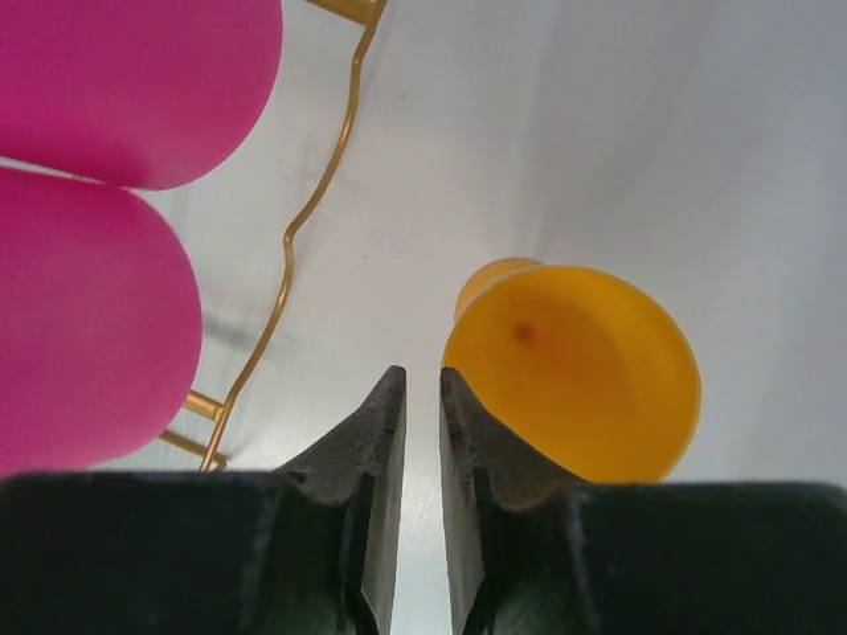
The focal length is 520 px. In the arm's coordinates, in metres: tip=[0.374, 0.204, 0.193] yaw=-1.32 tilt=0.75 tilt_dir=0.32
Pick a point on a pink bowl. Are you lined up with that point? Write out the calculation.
Pink bowl: pixel (101, 330)
Spot straight below the gripper: (442, 302)
Offset right in the image ≈ -0.070 m
Offset up in the image ≈ 0.019 m (measured in the arm's xy plane; from this camera angle, the point appears below the landing spot)
Image right, in the arm's axes = (cos(yaw), sin(yaw)) = (cos(-1.32), sin(-1.32)) = (0.248, -0.969)
Image up, in the arm's axes = (-sin(yaw), cos(yaw)) = (0.969, 0.248)
Move = offset right · image right + offset up · image up = -0.070 · (0.248, -0.969) + 0.019 · (0.969, 0.248) = (0.001, 0.073) m
Target = tip + move = (0.374, 0.204) + (0.001, 0.073) = (0.375, 0.277) m
Distance to move = √(0.001² + 0.073²) = 0.073 m
Lined up (within 0.02 m)? 0.073 ≥ 0.02, so no
